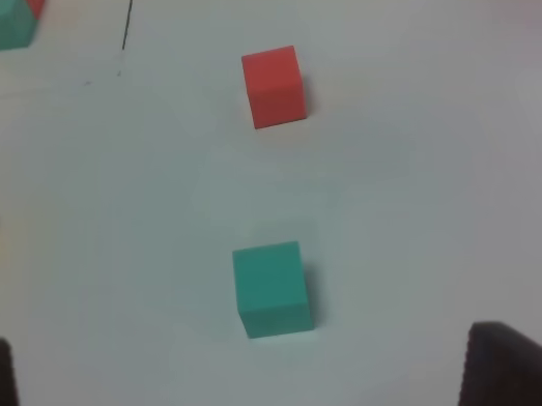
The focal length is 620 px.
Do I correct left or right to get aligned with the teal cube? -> Right.
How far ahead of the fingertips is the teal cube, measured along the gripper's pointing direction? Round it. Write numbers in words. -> Twenty-one centimetres.
